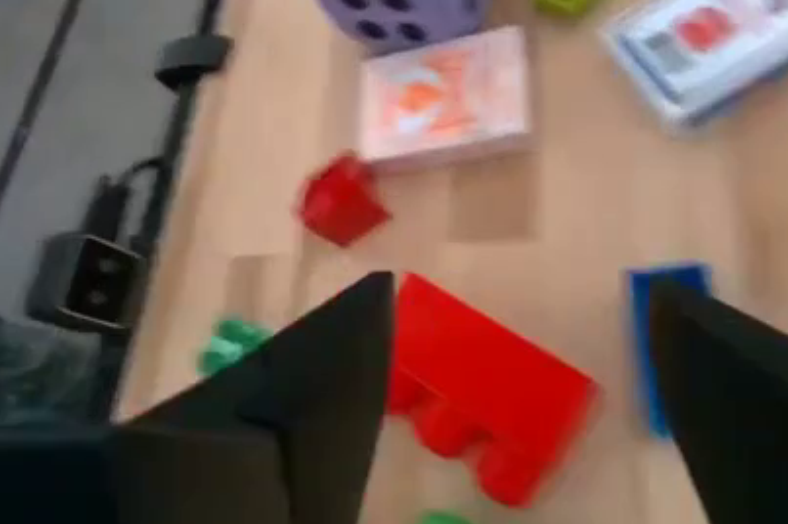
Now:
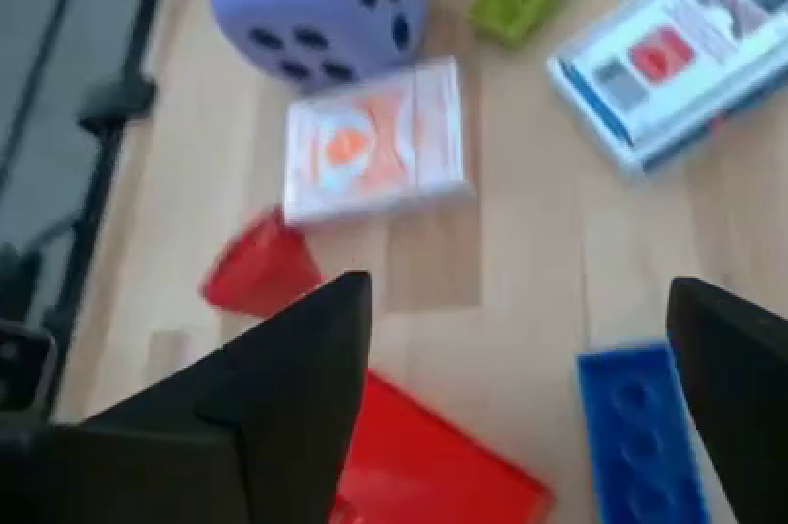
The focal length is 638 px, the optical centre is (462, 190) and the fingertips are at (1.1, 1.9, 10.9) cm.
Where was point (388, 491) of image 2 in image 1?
[456, 382]
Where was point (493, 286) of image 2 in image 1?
[549, 222]
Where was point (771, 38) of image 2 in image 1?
out of view
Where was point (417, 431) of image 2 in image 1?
[486, 331]
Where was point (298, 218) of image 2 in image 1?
[373, 158]
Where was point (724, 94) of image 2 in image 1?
[760, 64]
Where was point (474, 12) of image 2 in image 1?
out of view
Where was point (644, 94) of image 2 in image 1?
[689, 61]
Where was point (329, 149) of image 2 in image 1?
[403, 100]
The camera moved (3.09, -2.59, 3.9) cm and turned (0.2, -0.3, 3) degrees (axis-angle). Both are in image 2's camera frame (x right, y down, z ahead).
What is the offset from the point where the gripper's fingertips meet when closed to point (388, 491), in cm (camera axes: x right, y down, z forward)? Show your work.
Match in image 1: (456, 382)
Lens distortion: small
Without the rotation = (456, 382) rotated by (-0.2, 0.3, -3) degrees = (469, 384)
Disparity in y = 384 - 491 = -107 px
Pixels from centre = 384 - 190 = 194 px
Depth = (focal length * move down - pixels from centre * move ahead) / disparity = (638 * (-2.59) - 194 * 3.9) / (-107) = (-1652.42 - 756.6) / (-107) = -2409.02 / (-107) = 22.5 cm
Right of the camera = (x - centre x) * depth / focal length = (388 - 462) * 22.5 / 638 = -2.6 cm
Down from the camera = (y - centre y) * depth / focal length = (491 - 190) * 22.5 / 638 = 10.6 cm
From the fingertips = (right, down, depth) - fingertips = (-2.6, 10.6, 22.5) - (1.1, 1.9, 10.9) = (-3.7, 8.7, 11.6) cm
Between the fingers? no
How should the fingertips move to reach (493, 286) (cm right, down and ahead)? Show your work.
Match in image 1: (549, 222)
Lens distortion: small
Without the rotation = (549, 222) rotated by (-0.2, 0.3, -3) degrees = (554, 220)
Disparity in y = 220 - 286 = -66 px
Pixels from centre = 220 - 190 = 30 px
Depth = (focal length * move down - pixels from centre * move ahead) / disparity = (638 * (-2.59) - 30 * 3.9) / (-66) = (-1652.42 - 117) / (-66) = -1769.42 / (-66) = 26.8 cm
Right of the camera = (x - centre x) * depth / focal length = (493 - 462) * 26.8 / 638 = 1.3 cm
Down from the camera = (y - centre y) * depth / focal length = (286 - 190) * 26.8 / 638 = 4.0 cm
From the fingertips = (right, down, depth) - fingertips = (1.3, 4.0, 26.8) - (1.1, 1.9, 10.9) = (0.2, 2.1, 15.9) cm
Between the fingers? no
